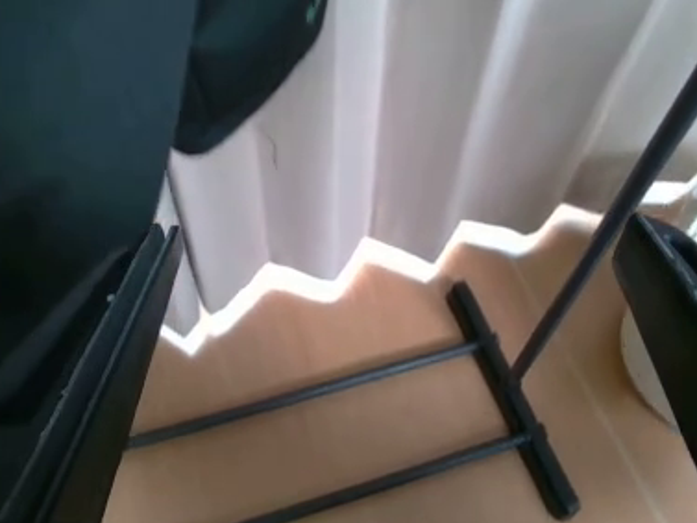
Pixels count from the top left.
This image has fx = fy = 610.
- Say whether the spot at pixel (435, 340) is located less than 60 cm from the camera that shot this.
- No.
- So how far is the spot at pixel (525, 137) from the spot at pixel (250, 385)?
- 59.8 cm.
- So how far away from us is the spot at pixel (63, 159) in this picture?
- 25.0 cm.
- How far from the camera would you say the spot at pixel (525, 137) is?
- 97.7 cm.
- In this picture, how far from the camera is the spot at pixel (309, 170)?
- 84.0 cm.
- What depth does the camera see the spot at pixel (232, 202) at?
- 83.7 cm.
